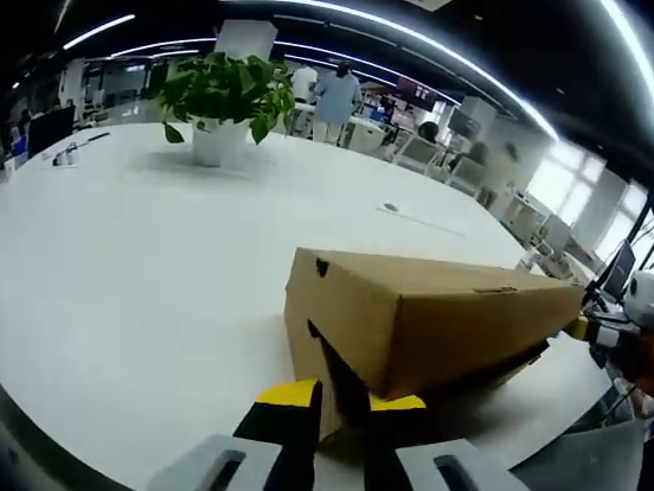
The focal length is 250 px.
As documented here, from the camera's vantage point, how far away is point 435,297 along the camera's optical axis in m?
0.07

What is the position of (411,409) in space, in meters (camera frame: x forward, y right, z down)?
(0.071, 0.030, 0.058)

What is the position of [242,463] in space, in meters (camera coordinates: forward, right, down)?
(0.044, -0.024, 0.056)

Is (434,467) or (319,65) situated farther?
(319,65)

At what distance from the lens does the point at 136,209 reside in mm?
349

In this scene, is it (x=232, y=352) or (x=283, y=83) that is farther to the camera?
(x=283, y=83)

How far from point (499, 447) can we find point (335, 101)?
2.88 metres

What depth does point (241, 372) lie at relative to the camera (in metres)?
0.20

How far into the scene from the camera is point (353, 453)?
0.518ft

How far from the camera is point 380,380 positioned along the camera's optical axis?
0.07m

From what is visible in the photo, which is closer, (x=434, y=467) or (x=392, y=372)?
(x=434, y=467)

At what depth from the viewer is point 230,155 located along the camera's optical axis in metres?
0.57

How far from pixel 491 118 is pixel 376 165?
5.28 m

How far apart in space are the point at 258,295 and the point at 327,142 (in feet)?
9.14

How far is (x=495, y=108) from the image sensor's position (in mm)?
3934

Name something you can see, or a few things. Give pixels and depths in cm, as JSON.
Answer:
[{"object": "potted plant", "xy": [222, 94], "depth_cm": 41.2}, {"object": "brown cardboard shoe box", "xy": [425, 313], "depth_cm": 7.2}, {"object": "white table", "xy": [129, 242], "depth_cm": 28.5}]

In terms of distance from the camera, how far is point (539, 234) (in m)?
2.94

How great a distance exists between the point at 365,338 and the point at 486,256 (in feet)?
2.10
